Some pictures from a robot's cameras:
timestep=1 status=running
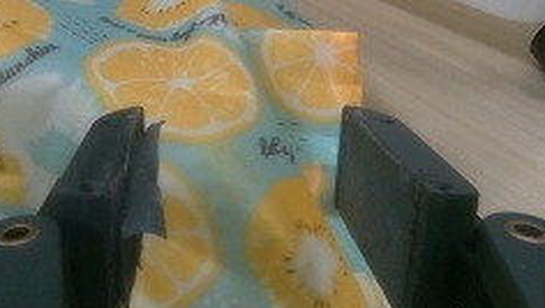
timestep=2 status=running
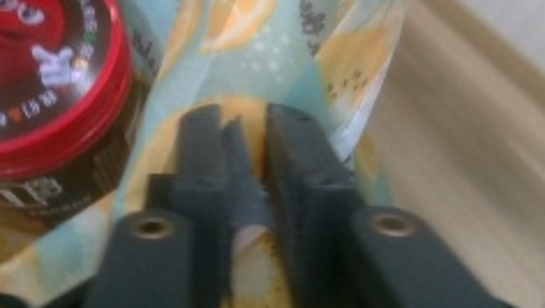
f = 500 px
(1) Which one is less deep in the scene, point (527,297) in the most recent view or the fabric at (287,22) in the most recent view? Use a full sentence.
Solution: In the comparison between point (527,297) in the most recent view and the fabric at (287,22) in the most recent view, the closer to the camera is the fabric at (287,22) in the most recent view.
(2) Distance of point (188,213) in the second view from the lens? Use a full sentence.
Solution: Point (188,213) in the second view sits 0.073 metres from the camera.
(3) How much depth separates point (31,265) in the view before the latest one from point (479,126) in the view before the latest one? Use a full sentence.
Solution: The depth offset of point (479,126) in the view before the latest one relative to point (31,265) in the view before the latest one is 0.193 metres.
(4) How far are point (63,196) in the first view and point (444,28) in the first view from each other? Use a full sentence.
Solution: The straight-line distance between point (63,196) in the first view and point (444,28) in the first view is 0.270 metres.
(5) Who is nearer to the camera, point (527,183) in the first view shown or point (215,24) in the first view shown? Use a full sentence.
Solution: Of point (527,183) in the first view shown and point (215,24) in the first view shown, the one in front from the camera's view is point (215,24) in the first view shown.
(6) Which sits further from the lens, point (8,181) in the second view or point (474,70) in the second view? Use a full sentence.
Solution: Between point (8,181) in the second view and point (474,70) in the second view, the one that lies farther from the camera is point (474,70) in the second view.
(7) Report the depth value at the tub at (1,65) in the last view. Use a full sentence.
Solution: The z-distance from the camera to the tub at (1,65) in the last view is 0.112 metres.
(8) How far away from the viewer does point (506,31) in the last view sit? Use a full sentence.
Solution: In camera coordinates, point (506,31) in the last view has a depth of 0.182 metres.
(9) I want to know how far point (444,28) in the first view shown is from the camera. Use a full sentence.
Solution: Relative to the camera, point (444,28) in the first view shown sits at a depth of 0.295 metres.
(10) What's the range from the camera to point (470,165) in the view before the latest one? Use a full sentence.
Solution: Point (470,165) in the view before the latest one sits 0.238 metres from the camera.
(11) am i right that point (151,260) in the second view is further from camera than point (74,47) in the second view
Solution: No
